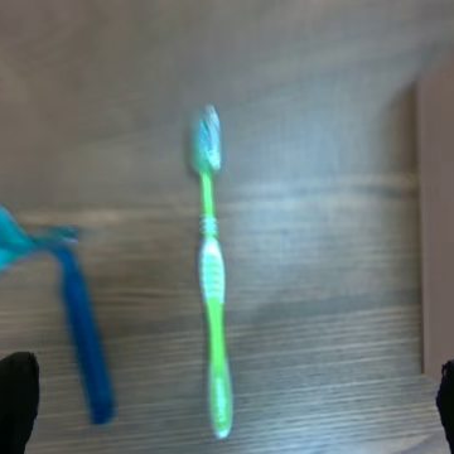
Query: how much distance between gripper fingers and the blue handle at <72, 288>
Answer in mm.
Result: 173
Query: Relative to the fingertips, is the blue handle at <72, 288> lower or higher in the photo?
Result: higher
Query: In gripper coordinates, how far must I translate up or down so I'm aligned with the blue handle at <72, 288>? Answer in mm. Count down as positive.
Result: 64
